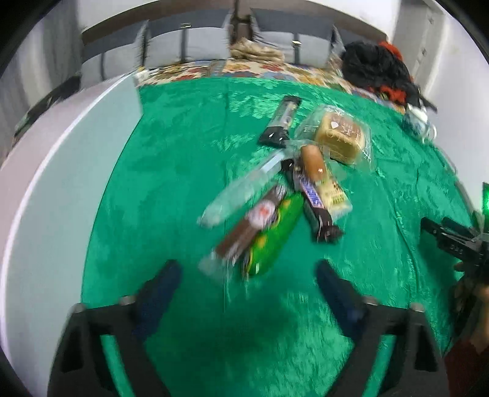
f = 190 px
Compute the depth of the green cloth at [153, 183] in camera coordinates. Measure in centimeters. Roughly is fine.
20 cm.

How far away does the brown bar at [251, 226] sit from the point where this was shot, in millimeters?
163 mm.

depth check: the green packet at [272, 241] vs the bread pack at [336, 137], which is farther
The bread pack.

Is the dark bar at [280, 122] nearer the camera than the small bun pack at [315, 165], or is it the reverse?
The small bun pack.

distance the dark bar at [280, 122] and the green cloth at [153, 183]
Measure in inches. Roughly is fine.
8 in.

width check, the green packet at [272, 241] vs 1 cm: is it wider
Yep.

